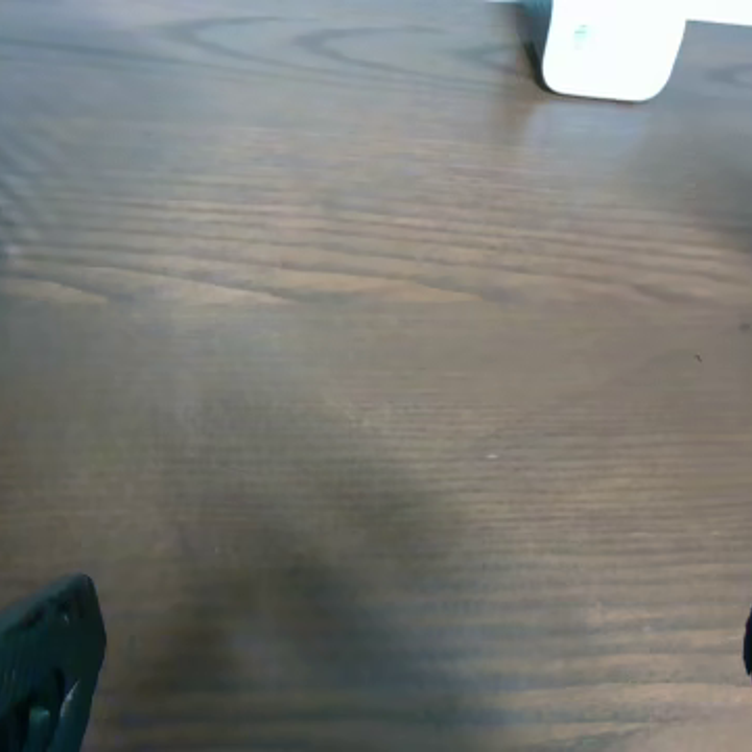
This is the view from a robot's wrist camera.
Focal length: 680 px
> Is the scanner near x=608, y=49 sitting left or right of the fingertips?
Right for the scanner near x=608, y=49.
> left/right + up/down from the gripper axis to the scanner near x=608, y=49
Move 11.9 cm right and 7.1 cm up.
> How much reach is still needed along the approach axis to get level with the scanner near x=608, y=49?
40.2 cm from the fingertips.
